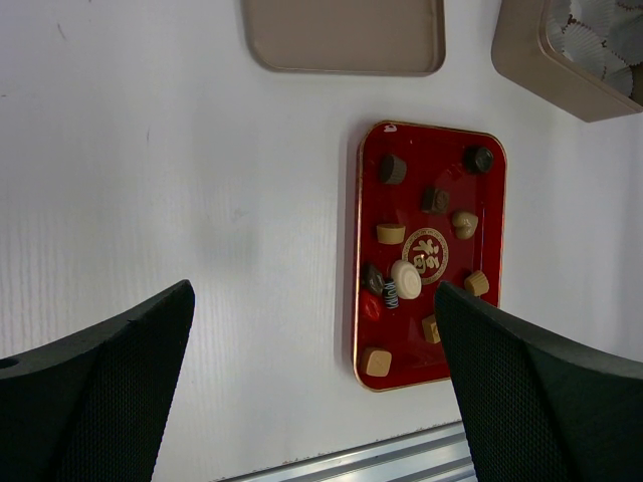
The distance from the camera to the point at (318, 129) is three hundred thirty millimetres.
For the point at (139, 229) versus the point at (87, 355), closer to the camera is the point at (87, 355).
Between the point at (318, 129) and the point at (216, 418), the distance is two hundred fifty millimetres.
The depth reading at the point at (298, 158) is three hundred twenty-four millimetres.
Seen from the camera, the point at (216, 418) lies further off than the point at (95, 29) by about fifty-one millimetres.
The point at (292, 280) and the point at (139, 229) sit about one hundred twenty-four millimetres from each other.
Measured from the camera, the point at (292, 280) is three hundred thirty millimetres away.
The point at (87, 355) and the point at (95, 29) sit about two hundred sixty-six millimetres from each other.
